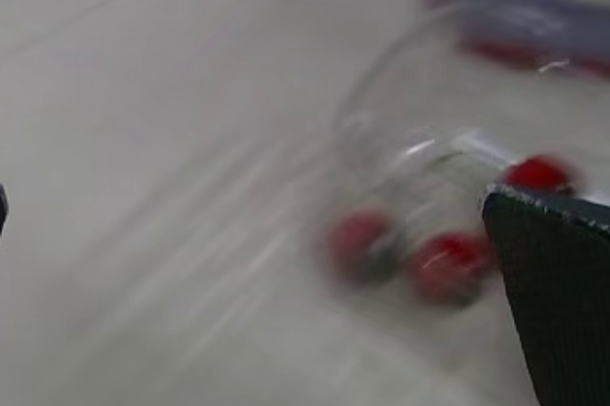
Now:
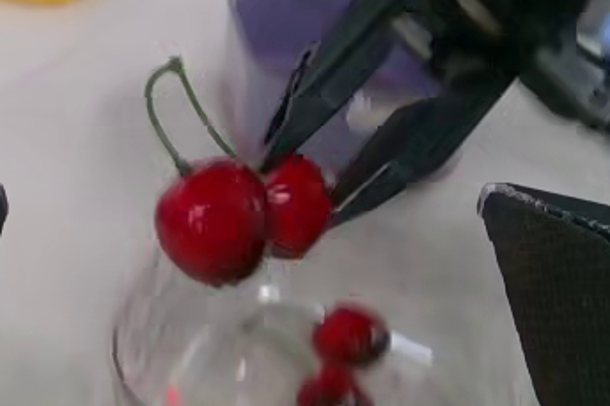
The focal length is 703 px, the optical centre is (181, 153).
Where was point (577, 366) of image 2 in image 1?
on the gripper
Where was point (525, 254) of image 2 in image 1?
on the gripper
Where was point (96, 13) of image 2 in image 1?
out of view
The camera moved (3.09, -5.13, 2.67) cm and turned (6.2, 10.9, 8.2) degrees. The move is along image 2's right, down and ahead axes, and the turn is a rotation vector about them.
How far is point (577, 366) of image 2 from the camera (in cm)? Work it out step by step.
Match in image 1: it moves with the camera, so can't triangulate
Estimated depth ≈ 7.8 cm
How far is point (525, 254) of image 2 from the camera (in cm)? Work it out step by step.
Match in image 1: it moves with the camera, so can't triangulate
Estimated depth ≈ 9.1 cm
